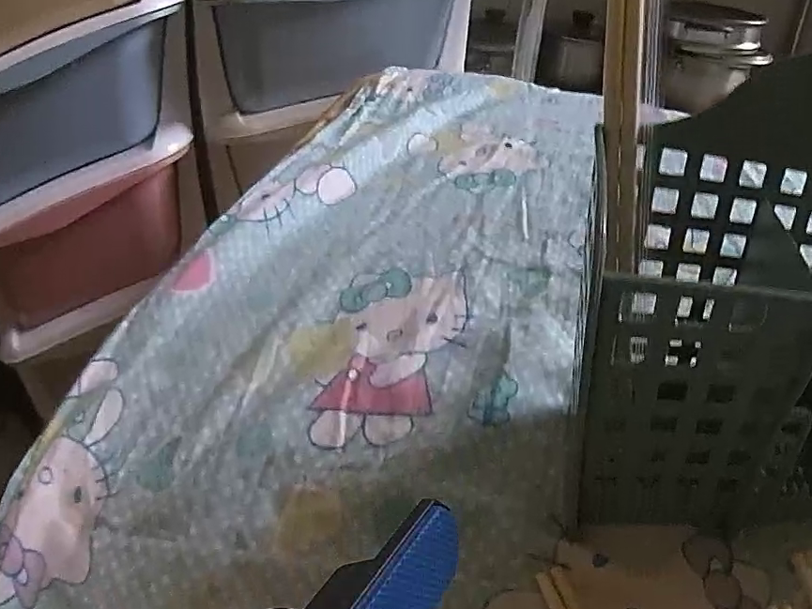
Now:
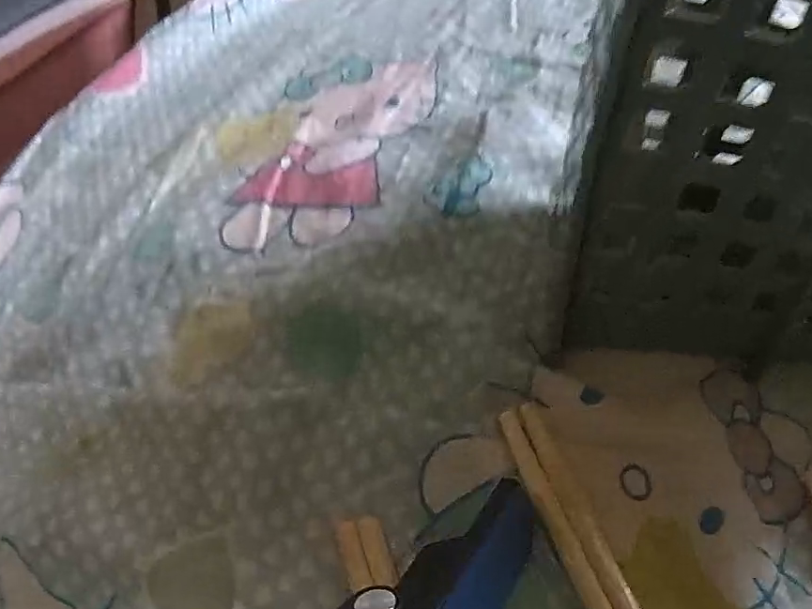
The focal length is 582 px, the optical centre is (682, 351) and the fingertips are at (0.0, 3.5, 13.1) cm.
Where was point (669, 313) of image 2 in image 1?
[655, 497]
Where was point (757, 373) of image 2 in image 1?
[729, 533]
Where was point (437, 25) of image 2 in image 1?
[461, 234]
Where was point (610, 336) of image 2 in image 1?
[613, 514]
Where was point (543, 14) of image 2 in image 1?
[549, 215]
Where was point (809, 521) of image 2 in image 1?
out of view
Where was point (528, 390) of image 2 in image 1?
[555, 558]
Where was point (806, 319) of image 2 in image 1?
[758, 495]
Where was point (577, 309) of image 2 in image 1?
[586, 496]
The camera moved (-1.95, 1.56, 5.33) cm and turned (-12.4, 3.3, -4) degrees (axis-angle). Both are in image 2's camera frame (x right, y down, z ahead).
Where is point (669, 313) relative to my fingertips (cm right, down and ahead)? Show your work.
In image 1: (655, 497)
Lens distortion: small
Without the rotation = (655, 497) rotated by (12.4, -3.3, 4) degrees = (617, 365)
Disparity in x = 617 - 669 = -52 px
Pixels from centre = 617 - 682 = -65 px
Depth = (focal length * move right - pixels from centre * move ahead) / disparity = (582 * (-1.95) - (-65) * 5.33) / (-52) = (-1134.9 - (-346.45)) / (-52) = -788.45 / (-52) = 15.2 cm
Right of the camera = (x - centre x) * depth / focal length = (669 - 682) * 15.2 / 582 = -0.3 cm
Down from the camera = (y - centre y) * depth / focal length = (313 - 351) * 15.2 / 582 = -1.0 cm
Offset = (right, down, depth) - fingertips = (-0.3, -1.0, 15.2) - (0.0, 3.5, 13.1) = (-0.3, -4.5, 2.1) cm
Would the fingertips close on that exact spot? no
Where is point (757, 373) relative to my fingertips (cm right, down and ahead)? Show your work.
In image 1: (729, 533)
Lens distortion: small
Without the rotation = (729, 533) rotated by (12.4, -3.3, 4) degrees = (686, 403)
Disparity in x = 686 - 757 = -71 px
Pixels from centre = 686 - 682 = 4 px
Depth = (focal length * move right - pixels from centre * move ahead) / disparity = (582 * (-1.95) - 4 * 5.33) / (-71) = (-1134.9 - 21.32) / (-71) = -1156.22 / (-71) = 16.3 cm
Right of the camera = (x - centre x) * depth / focal length = (757 - 682) * 16.3 / 582 = 2.1 cm
Down from the camera = (y - centre y) * depth / focal length = (373 - 351) * 16.3 / 582 = 0.6 cm
Offset = (right, down, depth) - fingertips = (2.1, 0.6, 16.3) - (0.0, 3.5, 13.1) = (2.1, -2.9, 3.2) cm
Would the fingertips close on that exact spot? no
